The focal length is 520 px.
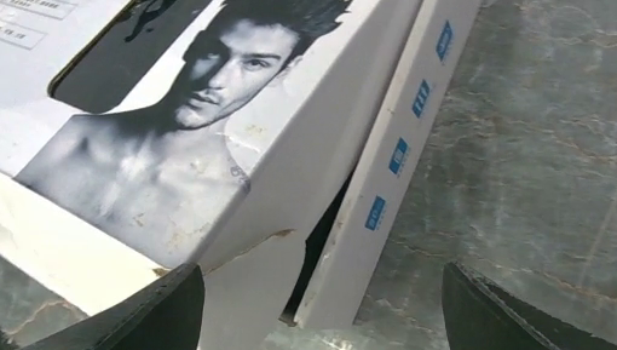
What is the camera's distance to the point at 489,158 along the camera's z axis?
0.26m

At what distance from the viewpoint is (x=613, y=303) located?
21.8 centimetres

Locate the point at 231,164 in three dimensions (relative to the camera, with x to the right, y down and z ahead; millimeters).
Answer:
(-25, -3, 176)

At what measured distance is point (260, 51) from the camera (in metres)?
0.20

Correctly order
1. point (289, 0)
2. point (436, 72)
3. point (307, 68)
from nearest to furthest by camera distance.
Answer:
point (307, 68) < point (289, 0) < point (436, 72)

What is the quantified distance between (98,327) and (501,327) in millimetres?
75

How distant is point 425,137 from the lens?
265mm

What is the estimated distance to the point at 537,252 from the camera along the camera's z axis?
23.7 centimetres

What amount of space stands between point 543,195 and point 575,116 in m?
0.04

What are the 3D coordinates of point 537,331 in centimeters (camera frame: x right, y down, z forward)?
(4.1, 2.8, 8.9)

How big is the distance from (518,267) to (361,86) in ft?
0.38

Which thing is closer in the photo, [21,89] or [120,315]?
[120,315]

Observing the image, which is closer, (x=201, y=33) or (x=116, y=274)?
(x=116, y=274)

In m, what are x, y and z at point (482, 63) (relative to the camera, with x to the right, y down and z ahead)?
(0.091, -0.057, 0.273)

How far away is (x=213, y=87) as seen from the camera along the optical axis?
0.20 metres

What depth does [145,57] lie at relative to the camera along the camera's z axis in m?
0.22

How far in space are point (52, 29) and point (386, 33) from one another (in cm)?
15.6

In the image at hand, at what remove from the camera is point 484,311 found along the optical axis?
0.346ft

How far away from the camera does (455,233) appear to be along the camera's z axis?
0.26 m

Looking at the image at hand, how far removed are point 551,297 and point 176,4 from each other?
214 millimetres

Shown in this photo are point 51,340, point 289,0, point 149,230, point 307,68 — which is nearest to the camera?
point 51,340

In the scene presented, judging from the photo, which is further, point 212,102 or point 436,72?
point 436,72

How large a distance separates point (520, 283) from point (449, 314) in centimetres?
11.9
